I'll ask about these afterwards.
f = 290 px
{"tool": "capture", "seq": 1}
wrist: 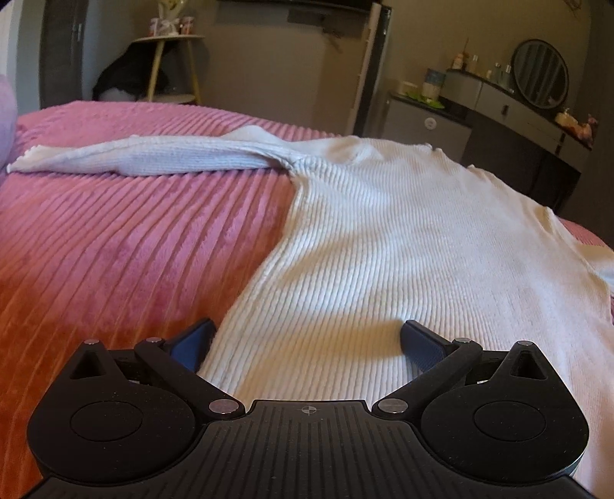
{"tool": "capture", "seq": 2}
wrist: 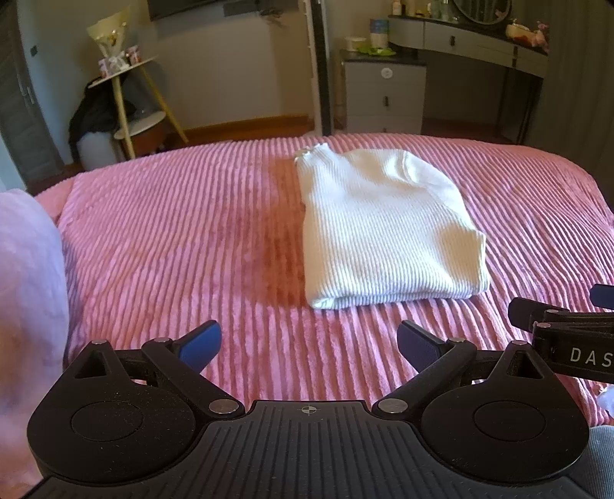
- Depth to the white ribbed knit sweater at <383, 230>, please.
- 10.2 inches from the camera.
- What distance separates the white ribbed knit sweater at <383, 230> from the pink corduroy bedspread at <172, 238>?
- Roughly 10.7 inches in a straight line.
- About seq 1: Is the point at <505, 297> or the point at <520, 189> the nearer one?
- The point at <505, 297> is nearer.
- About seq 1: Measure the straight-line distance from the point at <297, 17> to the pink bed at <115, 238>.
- approx 70.2 inches
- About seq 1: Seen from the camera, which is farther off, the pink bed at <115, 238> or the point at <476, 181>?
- The point at <476, 181> is farther.
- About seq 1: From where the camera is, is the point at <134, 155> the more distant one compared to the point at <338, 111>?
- no
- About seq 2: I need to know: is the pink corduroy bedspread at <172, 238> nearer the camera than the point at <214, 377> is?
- no
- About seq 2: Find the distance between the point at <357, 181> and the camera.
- 13.2 inches.
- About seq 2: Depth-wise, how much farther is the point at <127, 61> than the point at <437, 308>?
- Looks like 36.8 inches.
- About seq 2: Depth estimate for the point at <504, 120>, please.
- I'd say 59.1 inches.
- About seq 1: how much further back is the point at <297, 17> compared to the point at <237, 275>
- 44.0 inches.
